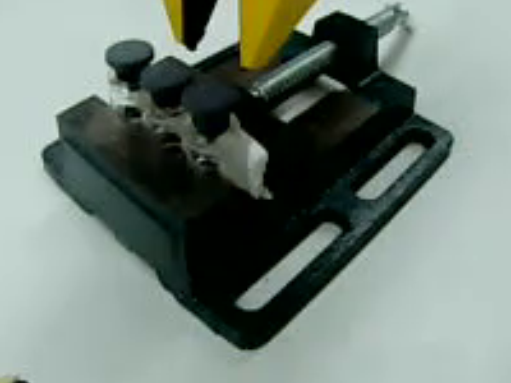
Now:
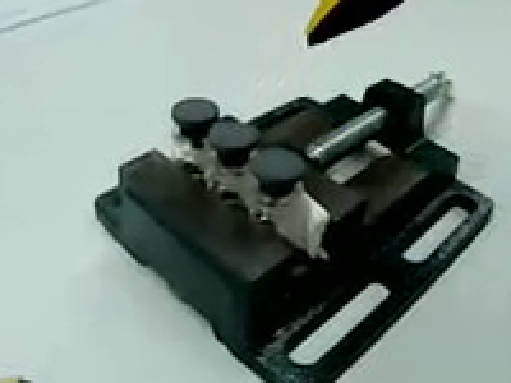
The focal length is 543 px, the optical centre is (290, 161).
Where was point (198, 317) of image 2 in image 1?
[143, 265]
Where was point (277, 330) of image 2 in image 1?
[220, 275]
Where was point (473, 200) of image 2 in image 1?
[432, 134]
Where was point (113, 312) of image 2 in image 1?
[62, 265]
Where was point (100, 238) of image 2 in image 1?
[50, 191]
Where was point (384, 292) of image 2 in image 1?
[336, 231]
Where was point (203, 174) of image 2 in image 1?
[141, 118]
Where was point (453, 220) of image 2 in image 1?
[410, 156]
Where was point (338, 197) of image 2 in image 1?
[281, 135]
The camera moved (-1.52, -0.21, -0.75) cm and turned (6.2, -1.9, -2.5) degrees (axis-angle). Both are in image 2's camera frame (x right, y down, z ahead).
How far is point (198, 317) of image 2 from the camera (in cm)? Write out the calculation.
Match in image 1: (143, 265)
Lens distortion: too large to triangulate
Estimated depth: about 20.5 cm
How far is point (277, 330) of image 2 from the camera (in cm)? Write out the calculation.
Match in image 1: (220, 275)
Lens distortion: too large to triangulate
Estimated depth: about 19.4 cm
